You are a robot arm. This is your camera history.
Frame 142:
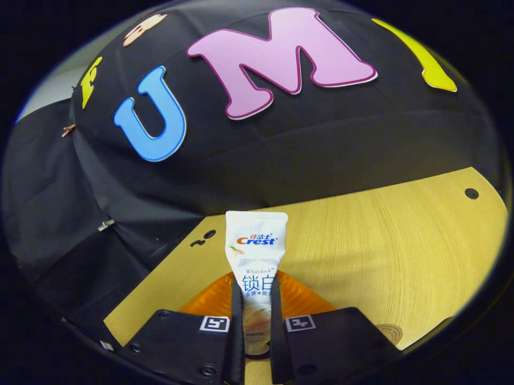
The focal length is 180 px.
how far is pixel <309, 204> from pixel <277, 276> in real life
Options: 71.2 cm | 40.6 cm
40.6 cm
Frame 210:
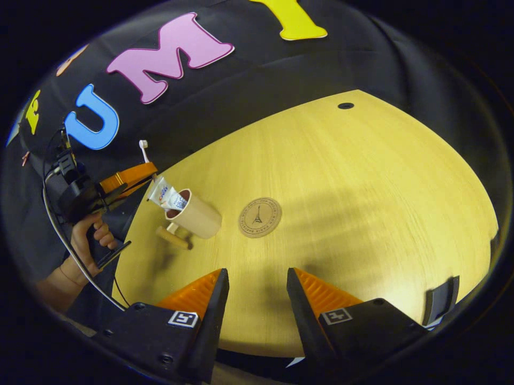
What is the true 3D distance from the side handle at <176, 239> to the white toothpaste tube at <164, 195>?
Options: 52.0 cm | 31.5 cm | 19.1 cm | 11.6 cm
11.6 cm
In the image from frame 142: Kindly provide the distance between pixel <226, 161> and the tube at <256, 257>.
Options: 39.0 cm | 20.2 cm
39.0 cm
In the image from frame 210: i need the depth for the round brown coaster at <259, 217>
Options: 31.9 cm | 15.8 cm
31.9 cm
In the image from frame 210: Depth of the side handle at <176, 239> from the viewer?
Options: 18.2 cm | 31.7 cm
31.7 cm
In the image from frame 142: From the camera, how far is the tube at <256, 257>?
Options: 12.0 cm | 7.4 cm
12.0 cm
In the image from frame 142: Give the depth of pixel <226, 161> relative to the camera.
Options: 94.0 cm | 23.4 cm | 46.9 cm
46.9 cm
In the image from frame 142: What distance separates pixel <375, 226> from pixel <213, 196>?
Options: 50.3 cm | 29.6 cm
50.3 cm
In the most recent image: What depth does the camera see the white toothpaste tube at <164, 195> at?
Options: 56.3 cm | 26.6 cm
26.6 cm
